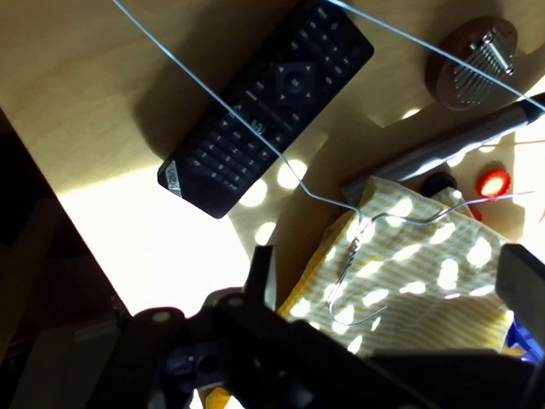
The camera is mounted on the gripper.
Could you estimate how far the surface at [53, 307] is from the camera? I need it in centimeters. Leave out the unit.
132.9

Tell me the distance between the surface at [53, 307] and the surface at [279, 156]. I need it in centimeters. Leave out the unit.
128.0

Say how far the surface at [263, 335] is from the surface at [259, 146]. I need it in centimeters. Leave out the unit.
20.5

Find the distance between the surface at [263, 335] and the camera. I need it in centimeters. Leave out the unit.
9.4

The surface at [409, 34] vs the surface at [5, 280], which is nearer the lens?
surface at [409, 34]

